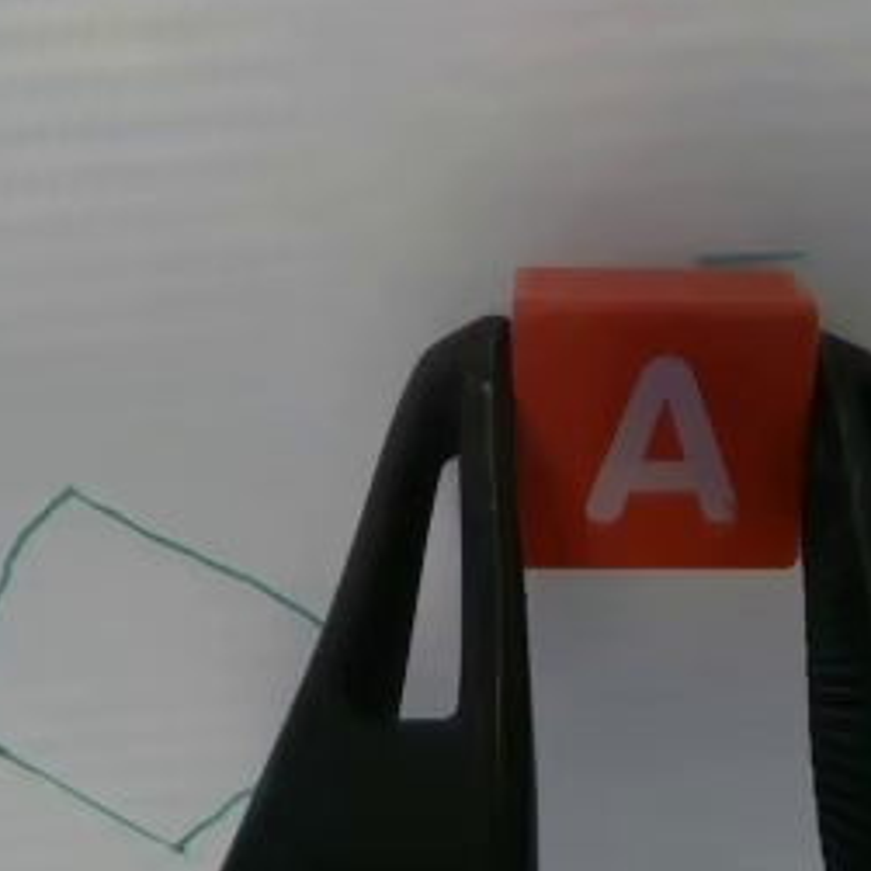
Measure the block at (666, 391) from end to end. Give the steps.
Actual size ~ 3.1 cm
Edges: (666, 268), (666, 567)
Size in the image = 567 - 268 = 299 px
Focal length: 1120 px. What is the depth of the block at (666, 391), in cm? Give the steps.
Distance = focal length * actual size / size in the image = 1120 * 3.1 / 299 = 11.6 cm
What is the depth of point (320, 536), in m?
0.132
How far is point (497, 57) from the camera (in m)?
0.115
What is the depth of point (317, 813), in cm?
7.3
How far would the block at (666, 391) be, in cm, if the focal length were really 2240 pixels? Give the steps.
Distance = focal length * actual size / size in the image = 2240 * 3.1 / 299 = 23.2 cm
